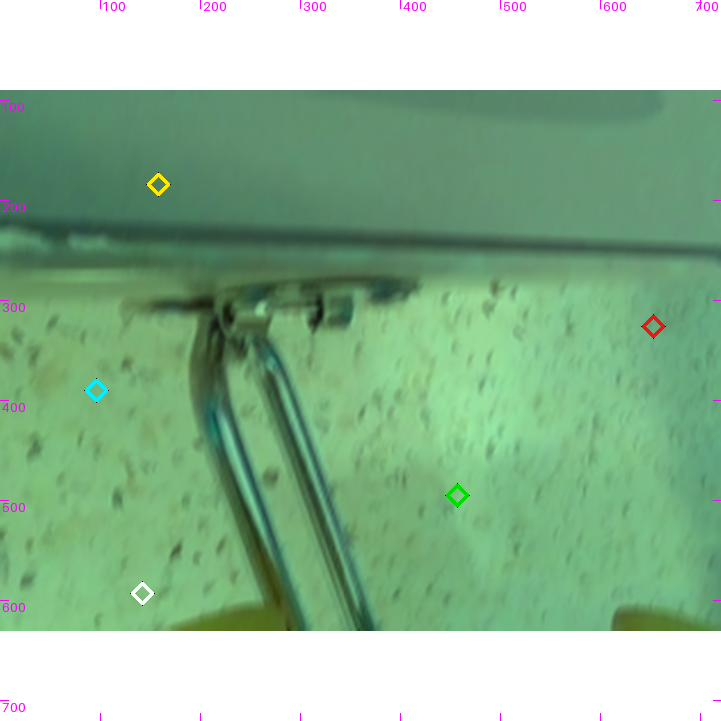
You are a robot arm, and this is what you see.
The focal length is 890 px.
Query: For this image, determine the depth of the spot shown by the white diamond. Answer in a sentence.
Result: It's 6.3in away.
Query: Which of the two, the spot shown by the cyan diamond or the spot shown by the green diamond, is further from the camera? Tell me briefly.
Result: the spot shown by the green diamond
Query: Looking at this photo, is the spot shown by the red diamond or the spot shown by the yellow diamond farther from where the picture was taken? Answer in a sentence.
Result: The spot shown by the red diamond lies farther out.
